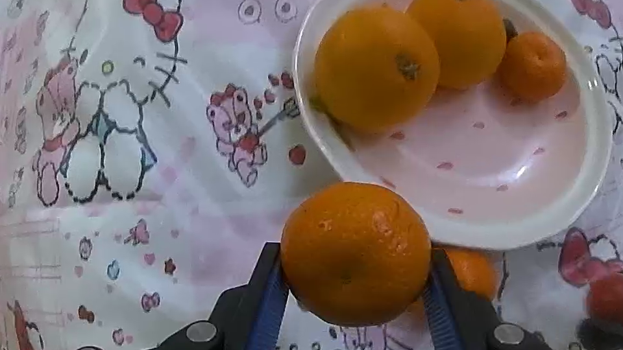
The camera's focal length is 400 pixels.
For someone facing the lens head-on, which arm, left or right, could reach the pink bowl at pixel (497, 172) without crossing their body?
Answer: left
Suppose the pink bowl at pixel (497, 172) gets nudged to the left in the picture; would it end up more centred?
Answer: yes
